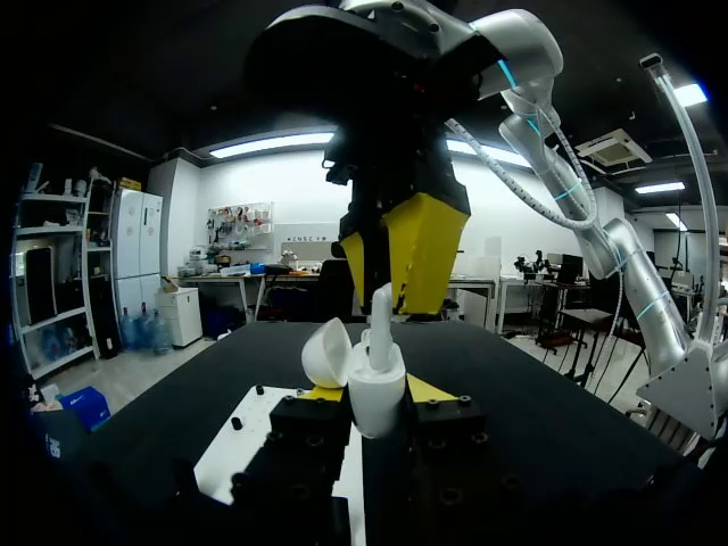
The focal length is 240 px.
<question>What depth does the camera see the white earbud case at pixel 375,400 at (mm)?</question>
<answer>~84 mm</answer>
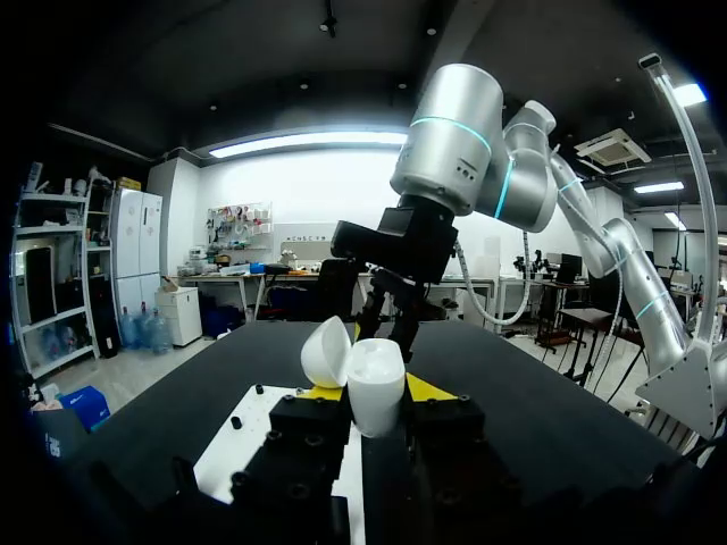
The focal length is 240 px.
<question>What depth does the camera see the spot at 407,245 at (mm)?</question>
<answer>~209 mm</answer>
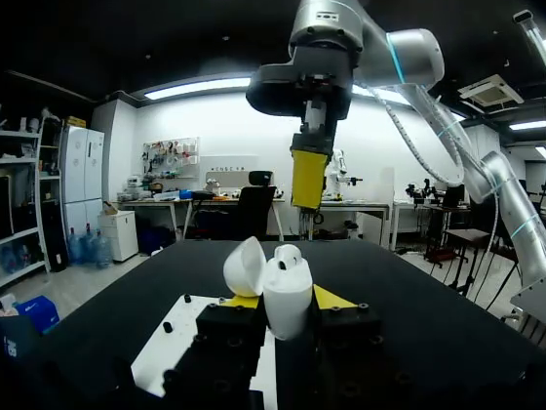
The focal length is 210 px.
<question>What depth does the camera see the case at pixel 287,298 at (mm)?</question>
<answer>~98 mm</answer>
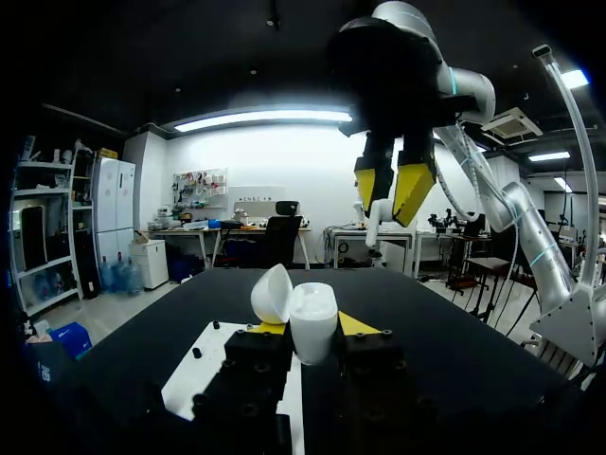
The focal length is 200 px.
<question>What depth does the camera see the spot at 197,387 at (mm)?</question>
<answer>~146 mm</answer>
